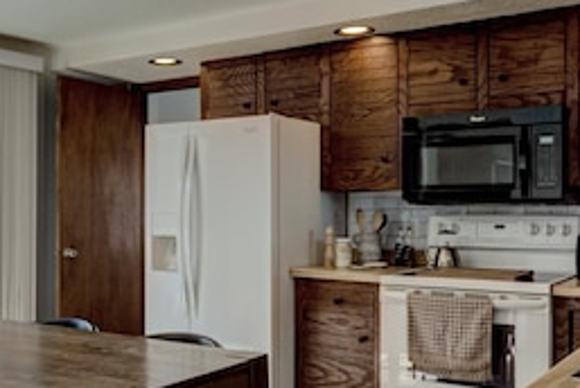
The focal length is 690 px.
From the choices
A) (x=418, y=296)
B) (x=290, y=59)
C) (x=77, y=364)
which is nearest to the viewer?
(x=77, y=364)

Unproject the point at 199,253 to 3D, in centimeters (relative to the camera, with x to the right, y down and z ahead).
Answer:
(-50, 33, 375)

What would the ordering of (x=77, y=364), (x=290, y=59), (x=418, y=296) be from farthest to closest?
(x=290, y=59) > (x=418, y=296) > (x=77, y=364)

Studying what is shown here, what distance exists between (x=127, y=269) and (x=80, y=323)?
1987 millimetres

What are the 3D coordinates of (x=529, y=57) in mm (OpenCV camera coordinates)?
(1125, -644, 3323)

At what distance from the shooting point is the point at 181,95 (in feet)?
16.2

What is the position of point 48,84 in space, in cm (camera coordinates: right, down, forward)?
(-169, -76, 477)

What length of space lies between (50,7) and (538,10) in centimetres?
248

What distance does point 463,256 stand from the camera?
374 cm

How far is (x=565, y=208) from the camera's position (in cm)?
350

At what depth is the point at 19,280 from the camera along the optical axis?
438 centimetres

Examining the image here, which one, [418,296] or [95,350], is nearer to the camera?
[95,350]

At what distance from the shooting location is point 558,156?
3.17 m

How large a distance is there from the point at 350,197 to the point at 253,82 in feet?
2.93

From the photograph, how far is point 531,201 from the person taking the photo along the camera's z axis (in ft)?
11.2

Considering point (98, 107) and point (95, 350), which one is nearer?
point (95, 350)

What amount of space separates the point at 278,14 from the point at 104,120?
5.29 ft

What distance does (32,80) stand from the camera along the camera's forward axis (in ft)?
14.8

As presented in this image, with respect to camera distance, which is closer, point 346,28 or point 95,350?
point 95,350

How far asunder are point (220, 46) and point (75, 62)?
1.16 m

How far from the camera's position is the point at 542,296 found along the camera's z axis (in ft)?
9.74

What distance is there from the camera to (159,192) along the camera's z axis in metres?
3.96

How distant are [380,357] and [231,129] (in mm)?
1391
